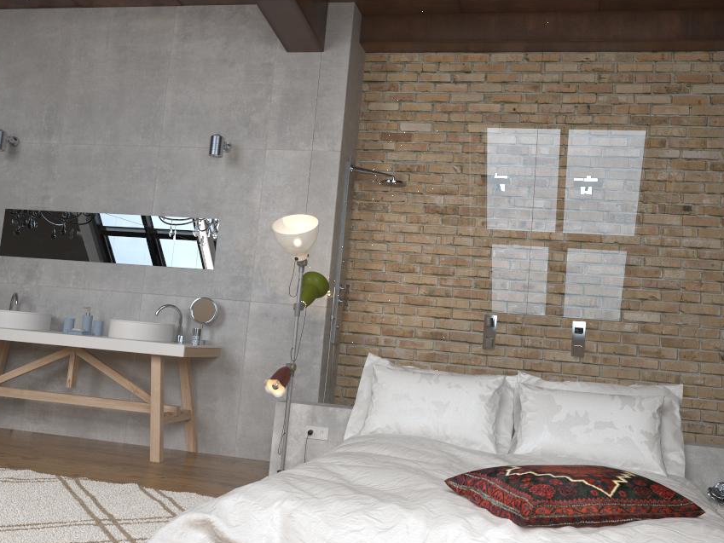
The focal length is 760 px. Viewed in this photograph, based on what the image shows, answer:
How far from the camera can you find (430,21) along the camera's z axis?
4729 millimetres

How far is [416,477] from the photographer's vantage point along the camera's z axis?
2.82 meters

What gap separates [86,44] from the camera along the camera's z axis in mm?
6082

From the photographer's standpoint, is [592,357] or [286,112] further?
[286,112]

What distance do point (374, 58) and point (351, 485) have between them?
296 cm

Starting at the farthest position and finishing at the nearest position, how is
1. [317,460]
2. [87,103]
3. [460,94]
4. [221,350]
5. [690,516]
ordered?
[87,103]
[221,350]
[460,94]
[317,460]
[690,516]

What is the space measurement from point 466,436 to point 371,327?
1.07 m

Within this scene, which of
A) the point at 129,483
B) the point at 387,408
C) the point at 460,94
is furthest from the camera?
the point at 460,94

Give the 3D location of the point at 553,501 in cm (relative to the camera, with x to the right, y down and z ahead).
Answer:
(58, 69, 228)

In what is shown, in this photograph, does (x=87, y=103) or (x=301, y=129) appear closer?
(x=301, y=129)

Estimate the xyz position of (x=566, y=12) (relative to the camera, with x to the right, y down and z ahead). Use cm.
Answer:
(124, -157, 452)

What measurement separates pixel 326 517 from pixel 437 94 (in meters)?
3.04

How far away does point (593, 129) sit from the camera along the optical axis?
4407 millimetres

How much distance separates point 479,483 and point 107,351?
400 cm

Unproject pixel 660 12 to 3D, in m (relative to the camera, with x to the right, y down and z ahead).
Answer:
(1.76, -1.53, 4.38)

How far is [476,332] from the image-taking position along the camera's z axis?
4455 millimetres

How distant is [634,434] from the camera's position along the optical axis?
361 centimetres

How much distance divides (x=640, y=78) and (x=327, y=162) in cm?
195

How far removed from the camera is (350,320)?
4.65 m

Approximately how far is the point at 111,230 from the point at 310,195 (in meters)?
1.90

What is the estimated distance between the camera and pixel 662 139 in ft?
14.1

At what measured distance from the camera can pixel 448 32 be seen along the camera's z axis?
4691 mm
